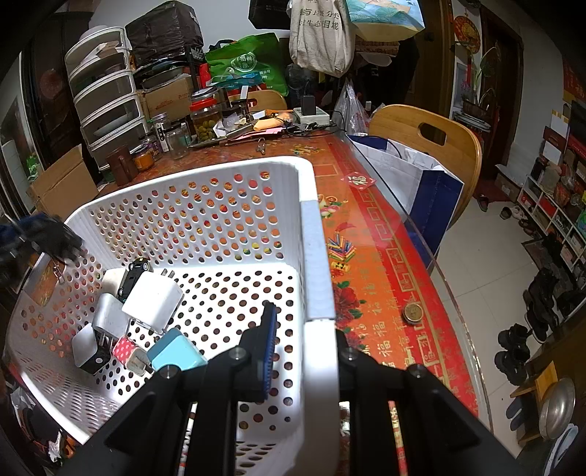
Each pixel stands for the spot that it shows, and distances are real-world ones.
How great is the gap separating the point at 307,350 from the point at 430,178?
50.9 centimetres

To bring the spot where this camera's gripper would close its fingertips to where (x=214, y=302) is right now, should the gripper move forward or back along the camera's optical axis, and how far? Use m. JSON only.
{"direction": "forward", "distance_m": 0.090}

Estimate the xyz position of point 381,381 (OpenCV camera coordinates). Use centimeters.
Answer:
(3.2, 4.5, 6.4)

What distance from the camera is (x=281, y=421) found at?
0.454 ft

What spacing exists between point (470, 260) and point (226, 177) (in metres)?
1.535

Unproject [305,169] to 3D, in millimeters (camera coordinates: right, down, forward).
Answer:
(11, -58, 152)

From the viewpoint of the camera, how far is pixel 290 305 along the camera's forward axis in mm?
216

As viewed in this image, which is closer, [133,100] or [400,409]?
[400,409]

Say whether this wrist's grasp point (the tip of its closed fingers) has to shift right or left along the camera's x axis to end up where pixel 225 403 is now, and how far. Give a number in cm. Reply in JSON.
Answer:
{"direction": "left", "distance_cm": 2.1}

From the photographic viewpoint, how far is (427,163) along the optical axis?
500 millimetres

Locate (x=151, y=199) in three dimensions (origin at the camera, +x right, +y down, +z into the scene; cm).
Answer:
(-14.7, -5.5, 20.1)

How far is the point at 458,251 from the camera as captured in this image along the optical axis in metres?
1.169

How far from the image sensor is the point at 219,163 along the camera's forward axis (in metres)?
0.507

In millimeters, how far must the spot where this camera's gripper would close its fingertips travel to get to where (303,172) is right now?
94

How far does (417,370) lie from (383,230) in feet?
0.798

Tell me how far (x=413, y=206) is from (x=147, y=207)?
1.727ft

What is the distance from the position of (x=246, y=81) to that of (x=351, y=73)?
1.698ft

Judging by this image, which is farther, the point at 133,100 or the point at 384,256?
the point at 133,100

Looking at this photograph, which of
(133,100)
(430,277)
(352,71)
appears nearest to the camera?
(430,277)

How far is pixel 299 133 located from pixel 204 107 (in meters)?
0.304

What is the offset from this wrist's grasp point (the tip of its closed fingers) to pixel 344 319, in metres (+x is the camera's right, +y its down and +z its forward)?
(0.051, 0.029, 0.077)

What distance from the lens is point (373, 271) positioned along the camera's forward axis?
242 millimetres

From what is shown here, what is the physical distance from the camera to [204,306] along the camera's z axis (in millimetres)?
218

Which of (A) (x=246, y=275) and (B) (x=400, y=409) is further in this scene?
(A) (x=246, y=275)

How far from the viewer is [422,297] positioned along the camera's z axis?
21.0 cm

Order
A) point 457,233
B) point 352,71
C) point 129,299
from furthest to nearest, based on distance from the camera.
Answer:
point 457,233 → point 352,71 → point 129,299

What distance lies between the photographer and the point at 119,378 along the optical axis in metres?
0.159
